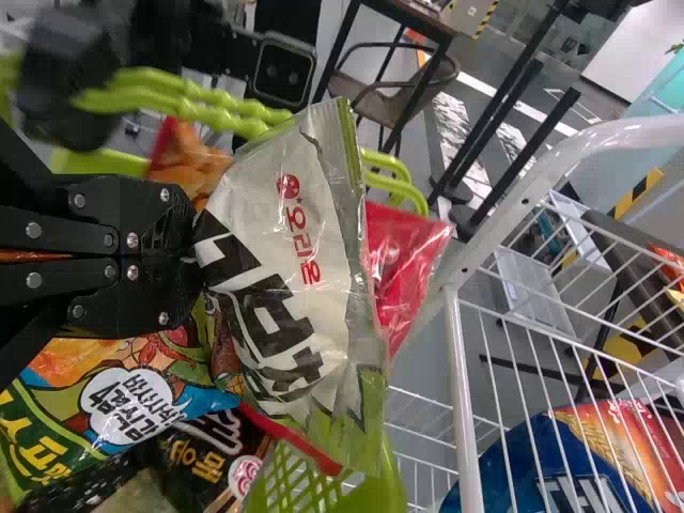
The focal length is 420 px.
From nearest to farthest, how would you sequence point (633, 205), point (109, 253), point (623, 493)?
point (109, 253) < point (623, 493) < point (633, 205)

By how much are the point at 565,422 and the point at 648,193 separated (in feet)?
6.307

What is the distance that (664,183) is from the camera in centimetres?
177.8

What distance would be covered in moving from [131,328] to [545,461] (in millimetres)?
349

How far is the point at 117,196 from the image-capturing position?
11.8 cm

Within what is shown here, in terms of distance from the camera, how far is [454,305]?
0.337m

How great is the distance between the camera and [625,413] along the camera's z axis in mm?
358

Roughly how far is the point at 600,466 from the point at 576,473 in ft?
0.062

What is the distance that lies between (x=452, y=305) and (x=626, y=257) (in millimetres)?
969

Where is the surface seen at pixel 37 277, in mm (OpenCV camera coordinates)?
(-71, 5, 96)

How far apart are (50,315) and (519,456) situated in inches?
14.90

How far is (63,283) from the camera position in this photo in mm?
102

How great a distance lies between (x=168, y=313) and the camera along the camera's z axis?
14.4 centimetres

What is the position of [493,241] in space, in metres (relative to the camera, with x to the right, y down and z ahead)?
(0.110, -0.010, 0.315)

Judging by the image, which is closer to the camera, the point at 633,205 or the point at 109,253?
the point at 109,253

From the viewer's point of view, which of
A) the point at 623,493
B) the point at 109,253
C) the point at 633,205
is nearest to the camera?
the point at 109,253

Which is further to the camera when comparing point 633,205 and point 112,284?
point 633,205

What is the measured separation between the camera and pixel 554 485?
33.0cm

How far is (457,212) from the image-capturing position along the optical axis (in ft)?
7.454

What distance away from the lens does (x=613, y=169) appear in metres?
2.161

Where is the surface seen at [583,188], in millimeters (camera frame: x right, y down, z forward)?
(1335, -371, 2364)

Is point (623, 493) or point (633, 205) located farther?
point (633, 205)

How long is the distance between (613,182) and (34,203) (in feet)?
8.236
